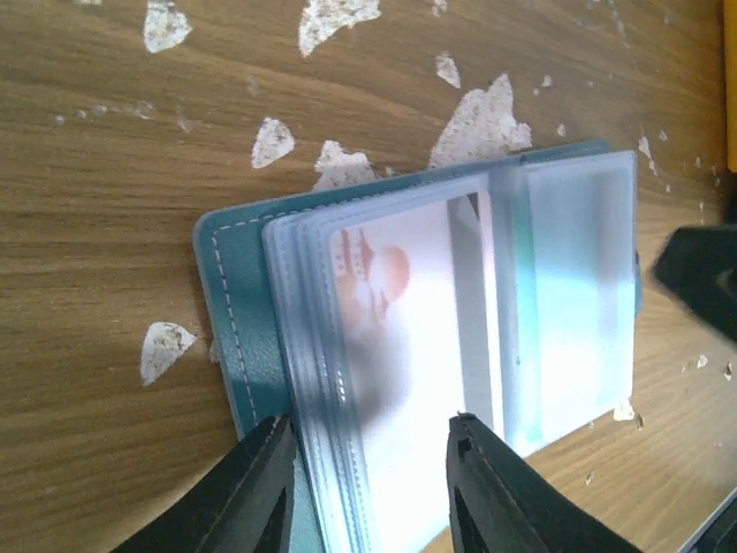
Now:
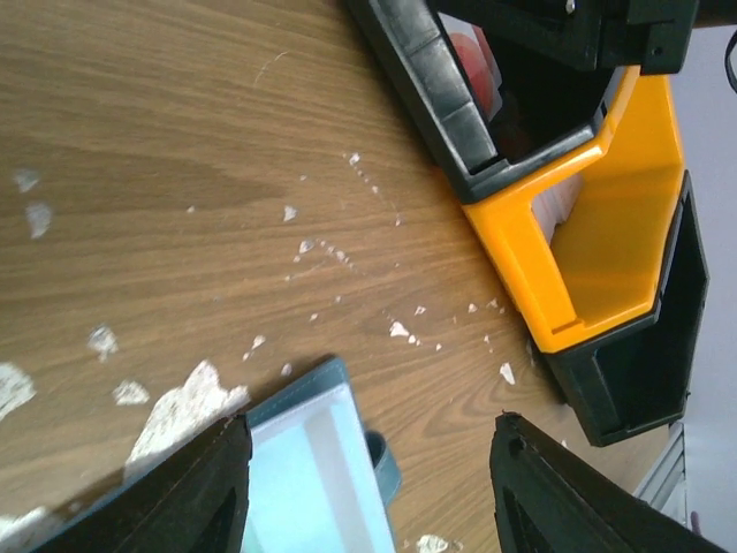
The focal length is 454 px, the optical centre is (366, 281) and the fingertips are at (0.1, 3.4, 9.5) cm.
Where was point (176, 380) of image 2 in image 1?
[483, 80]
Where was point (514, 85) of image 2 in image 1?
out of view
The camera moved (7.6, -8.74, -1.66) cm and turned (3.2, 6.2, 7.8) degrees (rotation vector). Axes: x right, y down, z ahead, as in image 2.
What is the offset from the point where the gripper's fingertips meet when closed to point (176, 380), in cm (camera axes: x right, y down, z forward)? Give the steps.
Same point in image 1: (483, 80)
Lens distortion: small
Corrected for the turn = (483, 80) rotated by (-3.2, -6.2, -7.8) degrees = (405, 103)
Shift in y = 103 - 380 = -277 px
Pixels from centre = 103 - 281 = -178 px
Depth = (focal length · move down - pixels from centre · move ahead) / shift = (454 · (-8.74) - (-178) · (-1.66)) / (-277) = (-3967.96 - 295.48) / (-277) = -4263.44 / (-277) = 15.4 cm
Right of the camera = (x - centre x) · depth / focal length = (176 - 366) · 15.4 / 454 = -6.4 cm
Down from the camera = (y - centre y) · depth / focal length = (380 - 281) · 15.4 / 454 = 3.4 cm
From the fingertips = (right, down, depth) - fingertips = (-6.4, 3.4, 15.4) - (0.1, 3.4, 9.5) = (-6.5, 0.0, 5.9) cm
Between the fingers? no
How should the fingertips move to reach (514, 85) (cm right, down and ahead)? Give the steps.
Same point in image 1: out of view, so can't triangulate
Depth by eye ≈ 25.0 cm
Right of the camera = (x - centre x) · depth / focal length = (514 - 366) · 25.0 / 454 = 8.1 cm
Down from the camera = (y - centre y) · depth / focal length = (85 - 281) · 25.0 / 454 = -10.8 cm
From the fingertips = (right, down, depth) - fingertips = (8.1, -10.8, 25.0) - (0.1, 3.4, 9.5) = (8.0, -14.2, 15.5) cm
Between the fingers? no
